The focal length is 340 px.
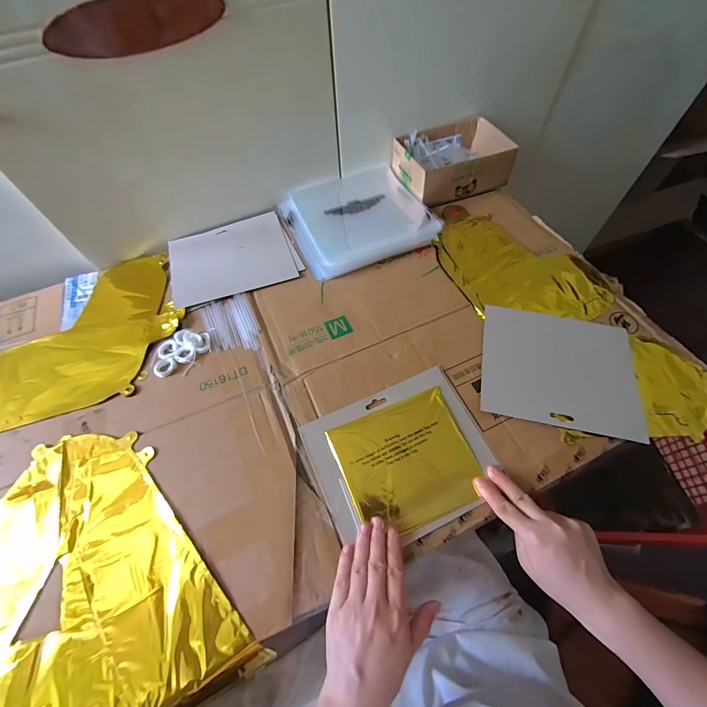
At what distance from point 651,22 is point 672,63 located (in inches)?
4.45

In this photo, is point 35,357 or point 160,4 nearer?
point 160,4

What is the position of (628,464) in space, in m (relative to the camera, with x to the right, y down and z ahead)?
(0.499, 0.202, 0.618)

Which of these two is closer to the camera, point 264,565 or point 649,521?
point 264,565

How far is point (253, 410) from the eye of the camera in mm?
431

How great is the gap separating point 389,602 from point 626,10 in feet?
4.54

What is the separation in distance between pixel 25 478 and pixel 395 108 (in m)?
0.80

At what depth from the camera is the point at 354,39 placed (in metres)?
0.56

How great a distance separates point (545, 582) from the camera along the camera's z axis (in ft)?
1.10

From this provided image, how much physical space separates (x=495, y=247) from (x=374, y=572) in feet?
1.66

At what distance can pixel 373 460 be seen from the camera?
39.4 cm

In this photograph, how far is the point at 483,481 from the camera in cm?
38.4

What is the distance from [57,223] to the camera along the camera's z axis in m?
0.50

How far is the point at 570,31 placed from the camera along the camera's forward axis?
0.60 m

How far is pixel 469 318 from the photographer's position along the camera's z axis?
48.8 cm

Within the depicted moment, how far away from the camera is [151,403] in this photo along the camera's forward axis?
445 millimetres

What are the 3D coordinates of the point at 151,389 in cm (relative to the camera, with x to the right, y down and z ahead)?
(-27.1, 4.8, 45.6)

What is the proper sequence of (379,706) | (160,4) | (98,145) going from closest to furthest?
(379,706), (160,4), (98,145)

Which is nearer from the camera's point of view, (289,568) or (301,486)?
(289,568)

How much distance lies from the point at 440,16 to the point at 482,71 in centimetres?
12.4

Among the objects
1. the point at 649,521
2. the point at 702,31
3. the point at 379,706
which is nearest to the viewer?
the point at 379,706

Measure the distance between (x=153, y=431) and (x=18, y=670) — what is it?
0.771 feet

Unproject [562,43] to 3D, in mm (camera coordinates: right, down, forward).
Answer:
(377, -559, 614)
